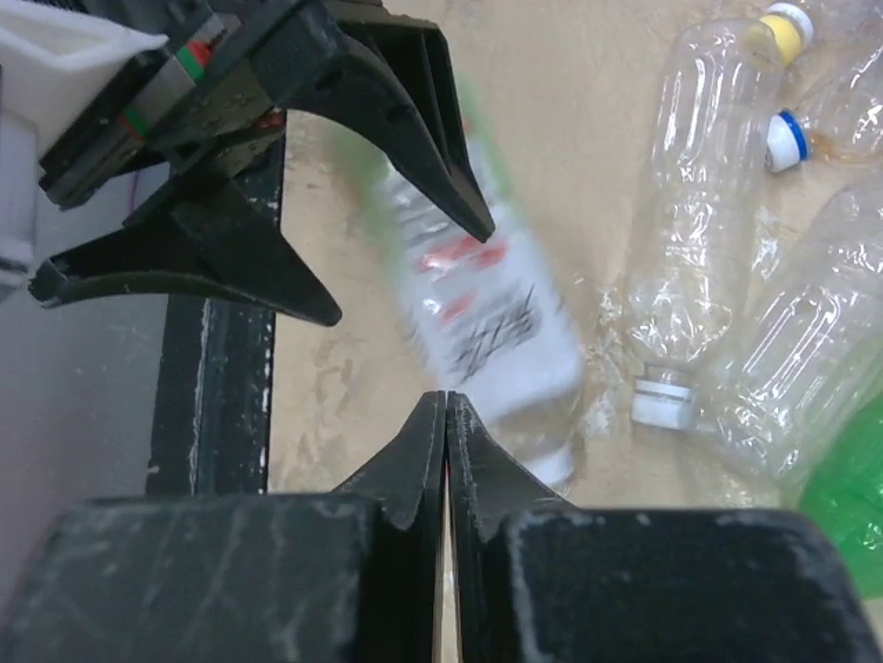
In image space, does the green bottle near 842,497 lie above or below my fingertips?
The green bottle near 842,497 appears below the fingertips in the 2D image.
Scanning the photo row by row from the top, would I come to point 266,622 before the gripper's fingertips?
No.
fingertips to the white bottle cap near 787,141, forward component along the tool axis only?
18.8 cm ahead.
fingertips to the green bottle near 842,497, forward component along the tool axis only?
1.3 cm ahead.
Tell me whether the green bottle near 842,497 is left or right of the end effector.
Right, I think.
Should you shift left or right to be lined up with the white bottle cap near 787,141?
Should be right.
